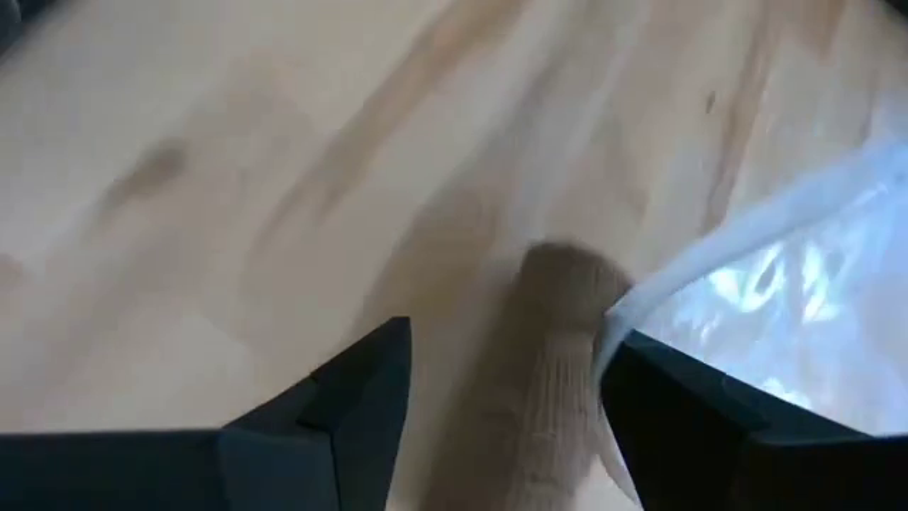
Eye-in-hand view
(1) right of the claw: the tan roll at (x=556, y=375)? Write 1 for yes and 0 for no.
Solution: 1
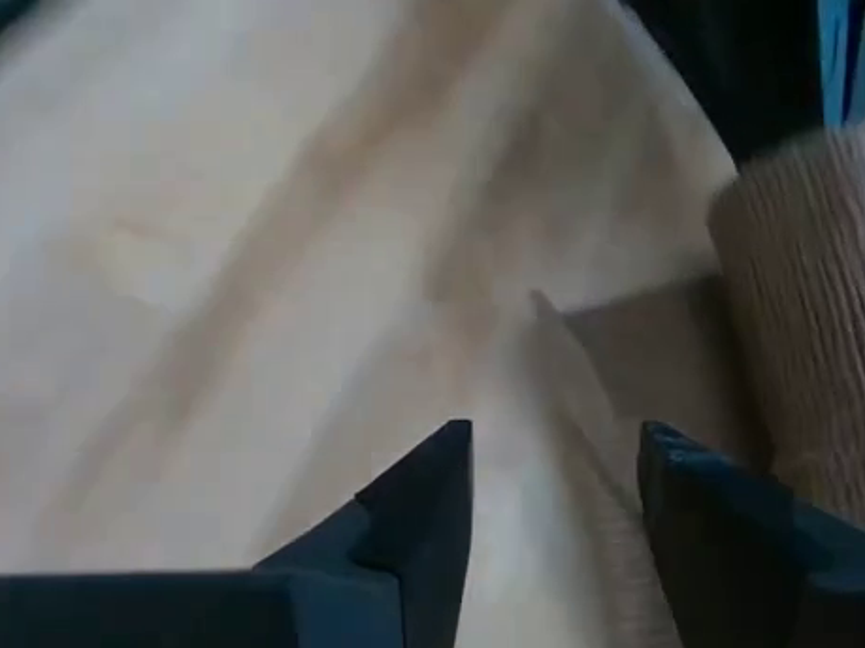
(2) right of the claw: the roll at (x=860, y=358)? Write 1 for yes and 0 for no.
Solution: 1
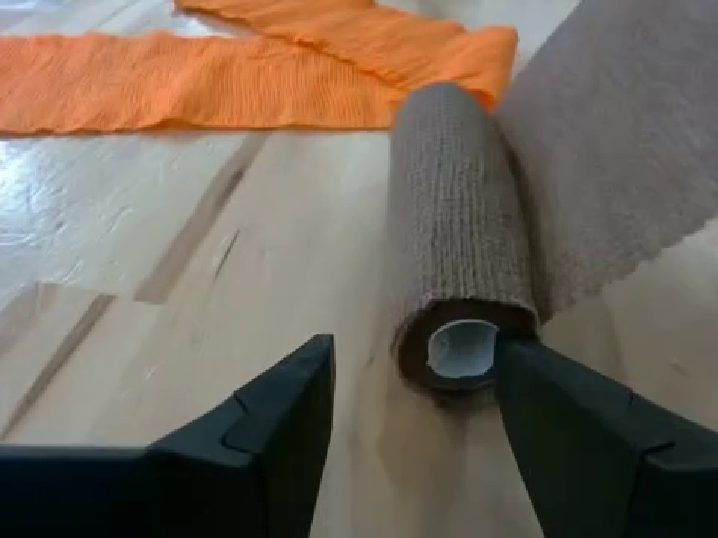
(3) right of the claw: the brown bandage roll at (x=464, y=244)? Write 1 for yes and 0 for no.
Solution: 1
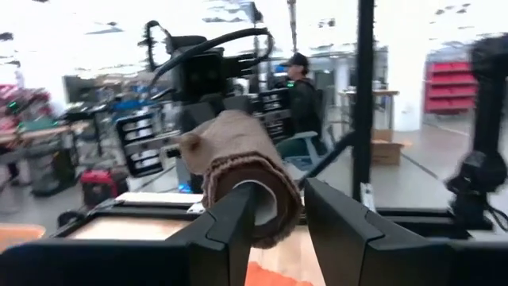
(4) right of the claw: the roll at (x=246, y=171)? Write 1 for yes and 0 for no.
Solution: 0
